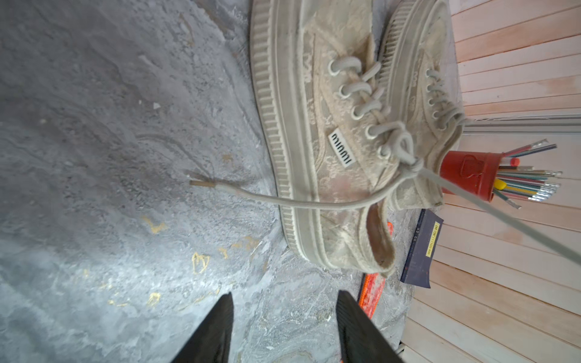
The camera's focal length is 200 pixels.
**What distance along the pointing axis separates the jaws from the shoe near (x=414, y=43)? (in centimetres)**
20.3 centimetres

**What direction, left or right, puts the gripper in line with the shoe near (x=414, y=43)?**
Right

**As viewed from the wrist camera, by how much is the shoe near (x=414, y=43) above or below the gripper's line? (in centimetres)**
Up: 11.8 centimetres

